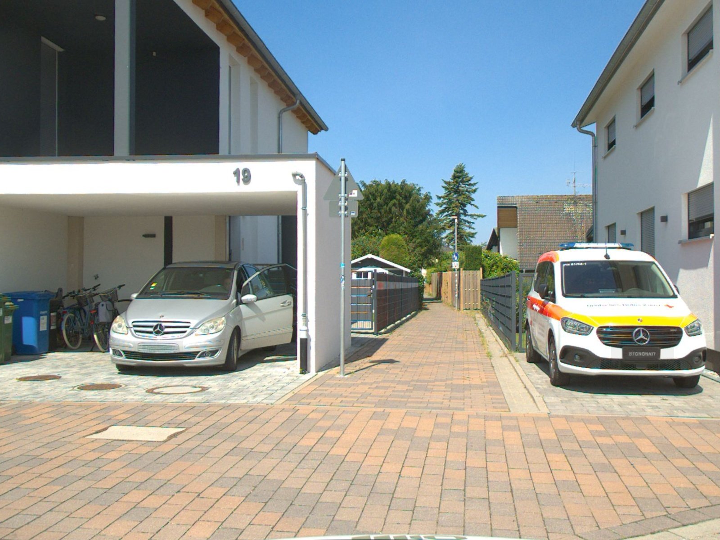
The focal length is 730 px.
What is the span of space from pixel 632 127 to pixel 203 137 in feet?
31.2

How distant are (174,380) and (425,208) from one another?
37.6 meters

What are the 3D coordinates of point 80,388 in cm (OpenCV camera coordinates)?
(-355, 143, 929)

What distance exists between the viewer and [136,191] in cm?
1097

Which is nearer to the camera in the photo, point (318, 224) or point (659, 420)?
point (659, 420)

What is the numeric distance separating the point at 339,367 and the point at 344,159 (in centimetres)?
307

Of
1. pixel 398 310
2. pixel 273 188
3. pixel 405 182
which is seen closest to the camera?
pixel 273 188

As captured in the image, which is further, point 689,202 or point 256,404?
point 689,202

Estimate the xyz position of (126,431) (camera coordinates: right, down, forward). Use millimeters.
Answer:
(-2130, 1404, 6668)

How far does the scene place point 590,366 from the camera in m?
8.57

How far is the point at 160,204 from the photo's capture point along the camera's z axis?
12.8 m

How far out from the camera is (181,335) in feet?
33.0

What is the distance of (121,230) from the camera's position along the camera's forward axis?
1544cm

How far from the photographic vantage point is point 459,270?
4215cm

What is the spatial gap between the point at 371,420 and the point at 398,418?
265 millimetres

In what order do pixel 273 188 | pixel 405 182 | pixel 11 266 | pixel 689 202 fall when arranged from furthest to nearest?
pixel 405 182
pixel 11 266
pixel 689 202
pixel 273 188

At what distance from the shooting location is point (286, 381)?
9622mm

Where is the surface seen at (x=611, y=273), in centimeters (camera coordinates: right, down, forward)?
(419, 6, 1205)

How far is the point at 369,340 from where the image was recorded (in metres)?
16.2

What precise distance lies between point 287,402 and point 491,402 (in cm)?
228

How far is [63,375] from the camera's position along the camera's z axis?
10.3 meters

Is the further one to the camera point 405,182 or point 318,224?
point 405,182

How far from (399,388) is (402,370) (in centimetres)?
189
